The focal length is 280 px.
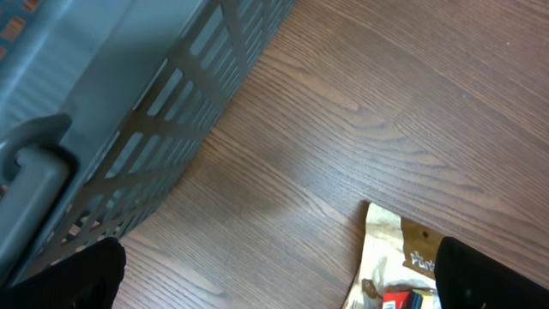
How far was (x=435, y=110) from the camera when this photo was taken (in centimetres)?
34.6

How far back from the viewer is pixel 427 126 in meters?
0.346

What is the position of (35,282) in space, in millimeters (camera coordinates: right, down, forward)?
(-57, 30, 65)

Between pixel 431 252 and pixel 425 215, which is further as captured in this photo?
pixel 425 215

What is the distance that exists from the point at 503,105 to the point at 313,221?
0.918 feet

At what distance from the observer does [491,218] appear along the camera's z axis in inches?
13.60

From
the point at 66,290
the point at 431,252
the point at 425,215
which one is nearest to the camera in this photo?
the point at 66,290

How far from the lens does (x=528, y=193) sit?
34.6 centimetres

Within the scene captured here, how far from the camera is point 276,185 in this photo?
1.127ft

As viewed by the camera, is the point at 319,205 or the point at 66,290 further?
the point at 319,205

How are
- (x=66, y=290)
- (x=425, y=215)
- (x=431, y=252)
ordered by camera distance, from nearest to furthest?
(x=66, y=290) < (x=431, y=252) < (x=425, y=215)

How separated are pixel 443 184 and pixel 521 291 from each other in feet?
1.048

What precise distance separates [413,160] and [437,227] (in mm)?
89

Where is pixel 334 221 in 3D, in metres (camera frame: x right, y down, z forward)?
(0.072, 0.081, 0.343)

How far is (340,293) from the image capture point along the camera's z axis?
343mm

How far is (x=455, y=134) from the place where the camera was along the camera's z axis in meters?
0.346

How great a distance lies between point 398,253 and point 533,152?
222mm

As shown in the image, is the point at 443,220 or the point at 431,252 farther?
the point at 443,220

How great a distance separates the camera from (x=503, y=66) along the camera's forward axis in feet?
1.140

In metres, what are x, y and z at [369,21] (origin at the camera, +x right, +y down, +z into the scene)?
(0.117, -0.168, 0.347)

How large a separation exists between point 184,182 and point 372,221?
0.232m

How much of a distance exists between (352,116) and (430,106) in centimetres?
9.9

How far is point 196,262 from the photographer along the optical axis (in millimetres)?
343
